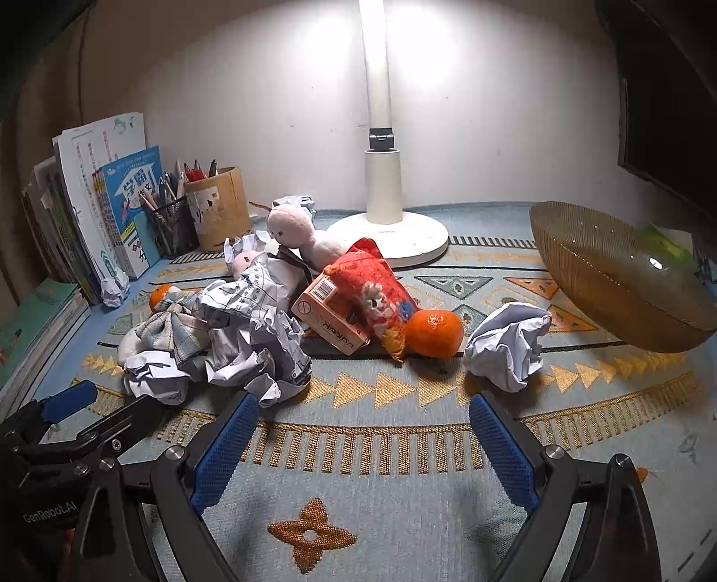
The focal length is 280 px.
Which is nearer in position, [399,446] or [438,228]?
[399,446]

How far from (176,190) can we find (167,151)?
0.096 m

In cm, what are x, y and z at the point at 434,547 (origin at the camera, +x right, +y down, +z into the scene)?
(3.5, 11.1, 9.5)

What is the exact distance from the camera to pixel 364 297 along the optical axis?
18.3 cm

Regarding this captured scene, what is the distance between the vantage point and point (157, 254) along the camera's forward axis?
0.394m

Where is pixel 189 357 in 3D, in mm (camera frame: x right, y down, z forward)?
(-116, 27, 159)

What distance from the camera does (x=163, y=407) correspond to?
0.164 metres

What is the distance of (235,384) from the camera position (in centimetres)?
15.2

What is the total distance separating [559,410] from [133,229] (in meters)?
0.584

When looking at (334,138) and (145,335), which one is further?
(334,138)

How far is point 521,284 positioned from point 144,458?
373 mm

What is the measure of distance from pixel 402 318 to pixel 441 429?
3.13 inches

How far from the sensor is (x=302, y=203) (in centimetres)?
35.0

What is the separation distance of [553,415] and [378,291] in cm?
14.8

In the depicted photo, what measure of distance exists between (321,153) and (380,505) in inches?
17.00

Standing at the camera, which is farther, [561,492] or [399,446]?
[399,446]

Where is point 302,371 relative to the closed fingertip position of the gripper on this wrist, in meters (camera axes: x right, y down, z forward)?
(-0.039, -0.003, 0.040)

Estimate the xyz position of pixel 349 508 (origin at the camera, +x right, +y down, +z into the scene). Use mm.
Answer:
(-6, 98, 116)

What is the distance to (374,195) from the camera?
335 mm

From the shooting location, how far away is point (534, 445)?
6.7 centimetres

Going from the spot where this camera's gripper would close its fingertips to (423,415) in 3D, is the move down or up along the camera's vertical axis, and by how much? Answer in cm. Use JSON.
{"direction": "down", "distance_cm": 2.3}

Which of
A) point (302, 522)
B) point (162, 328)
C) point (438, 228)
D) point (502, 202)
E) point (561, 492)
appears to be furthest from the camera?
point (502, 202)

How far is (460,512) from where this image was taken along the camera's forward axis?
10.8 centimetres

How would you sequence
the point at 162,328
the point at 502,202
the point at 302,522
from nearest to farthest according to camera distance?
the point at 302,522 < the point at 162,328 < the point at 502,202

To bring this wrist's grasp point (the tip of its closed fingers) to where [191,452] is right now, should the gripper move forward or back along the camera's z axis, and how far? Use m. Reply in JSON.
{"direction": "back", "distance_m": 0.065}

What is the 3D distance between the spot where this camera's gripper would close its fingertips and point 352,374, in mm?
60

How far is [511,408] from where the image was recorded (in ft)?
0.501
